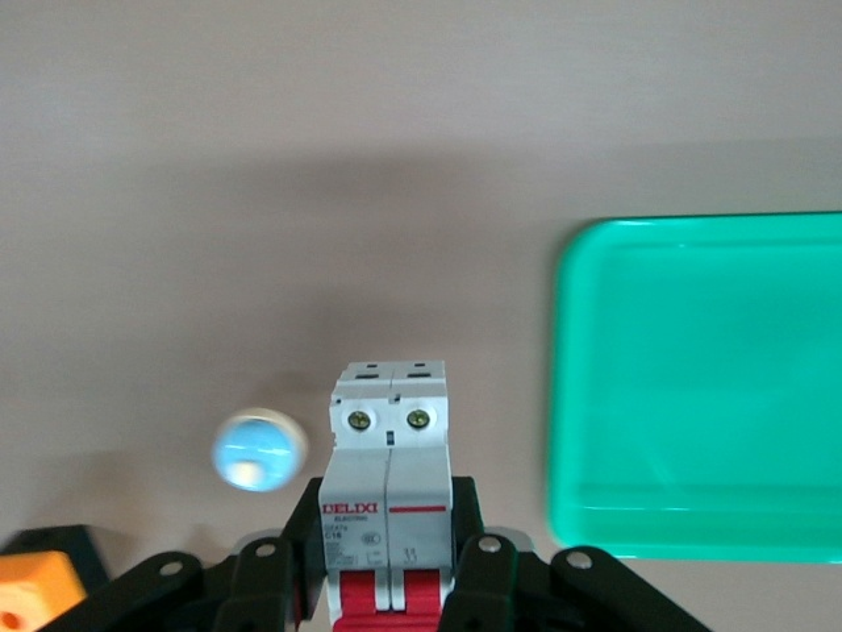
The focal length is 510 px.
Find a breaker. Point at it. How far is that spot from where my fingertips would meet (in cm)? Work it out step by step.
Where the fingertips would meet: pixel (390, 503), depth: about 16.4 cm
Breaker: pixel (387, 490), depth: about 14.0 cm
Ahead = object depth - fingertip depth = 14.0 - 16.4 = -2.4 cm
Right of the fingertips: about 0.1 cm
Down from the fingertips: about -1.2 cm
Straight-line distance = sqrt(ahead^2 + right^2 + down^2) = sqrt((-2.4)^2 + 0.1^2 + (-1.2)^2) = 2.7 cm
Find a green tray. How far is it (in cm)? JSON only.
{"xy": [697, 404], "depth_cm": 37.3}
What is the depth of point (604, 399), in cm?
37.7
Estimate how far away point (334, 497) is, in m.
0.137
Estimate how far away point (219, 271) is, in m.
0.366
